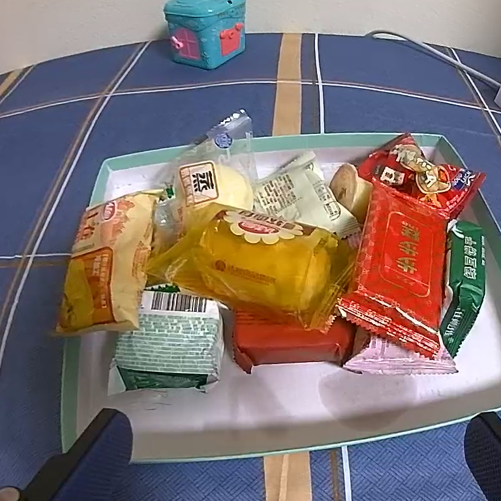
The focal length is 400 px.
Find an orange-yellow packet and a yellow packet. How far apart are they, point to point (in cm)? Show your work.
Orange-yellow packet: at (104, 280), depth ≈ 18.9 cm
Yellow packet: at (267, 266), depth ≈ 19.6 cm
Gap in the image plane ≈ 8.4 cm
Depth gap = 19.6 - 18.9 = 0.7 cm
Total distance = sqrt(gap in the image plane^2 + depth gap^2) = sqrt(8.4^2 + 0.7^2) = 8.4 cm
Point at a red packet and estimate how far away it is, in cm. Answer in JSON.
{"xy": [394, 298], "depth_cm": 20.1}
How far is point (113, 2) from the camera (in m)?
0.405
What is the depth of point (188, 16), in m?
0.350
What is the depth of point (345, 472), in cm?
20.6
